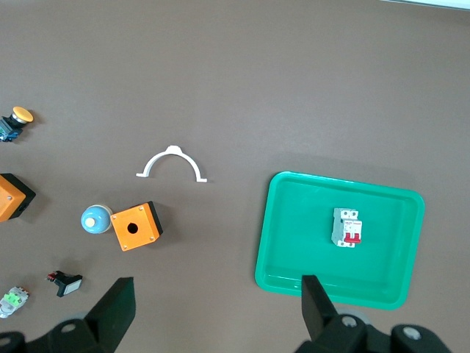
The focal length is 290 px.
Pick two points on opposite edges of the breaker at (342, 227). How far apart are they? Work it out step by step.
Actual size ≈ 5.8 cm
Edge pixels: (333, 226), (360, 229)
Apparent size = sqrt((360 - 333)^2 + (229 - 226)^2) = 27 px
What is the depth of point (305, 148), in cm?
61.8
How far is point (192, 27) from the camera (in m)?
0.603
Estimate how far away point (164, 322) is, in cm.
65.7
